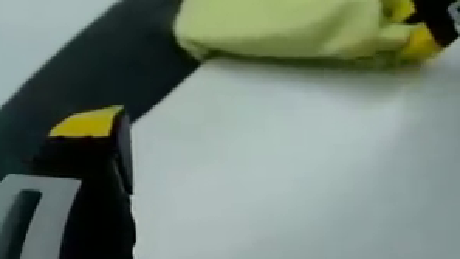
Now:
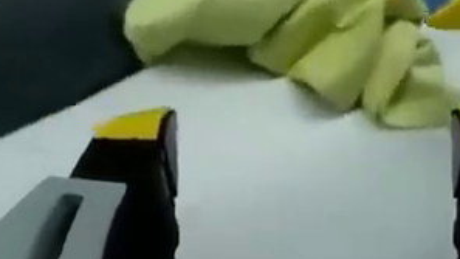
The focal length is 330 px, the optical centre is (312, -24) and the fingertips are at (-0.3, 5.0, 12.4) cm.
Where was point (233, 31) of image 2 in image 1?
[263, 26]
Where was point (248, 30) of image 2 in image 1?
[276, 24]
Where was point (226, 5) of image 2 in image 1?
[251, 8]
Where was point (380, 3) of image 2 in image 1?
out of view
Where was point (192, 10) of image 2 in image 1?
[227, 15]
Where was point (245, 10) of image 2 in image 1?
[267, 9]
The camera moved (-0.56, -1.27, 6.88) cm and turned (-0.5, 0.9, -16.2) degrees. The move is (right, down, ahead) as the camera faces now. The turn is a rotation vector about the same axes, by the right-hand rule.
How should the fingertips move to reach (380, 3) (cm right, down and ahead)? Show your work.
In image 1: out of view, so can't triangulate
Depth ≈ 24.1 cm
Right of the camera ≈ 5.1 cm
Down from the camera ≈ 2.1 cm
Offset = (right, down, depth) − fingertips = (5.1, 2.1, 24.1) − (-0.3, 5.0, 12.4) = (5.4, -2.9, 11.7) cm
If I closed now, would that point be between the fingertips? no
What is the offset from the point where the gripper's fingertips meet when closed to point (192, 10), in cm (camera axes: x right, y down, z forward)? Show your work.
In image 1: (227, 15)
Lens distortion: small
Corrected for the turn = (227, 15) rotated by (0.5, -0.9, 16.2) degrees = (214, -14)
Parallax in y = -14 − 10 = -24 px
Pixels from centre = -14 − (-24) = 10 px
Depth = (focal length × move down − pixels from centre × move ahead) ÷ parallax = (330 × (-1.27) − 10 × 6.88) ÷ (-24) = (-419.1 − 68.8) ÷ (-24) = -487.9 ÷ (-24) = 20.3 cm
Right of the camera ≈ -7.7 cm
Down from the camera ≈ 2.2 cm
Offset = (right, down, depth) − fingertips = (-7.7, 2.2, 20.3) − (-0.3, 5.0, 12.4) = (-7.4, -2.8, 7.9) cm
If I closed now, would that point be between the fingertips? no
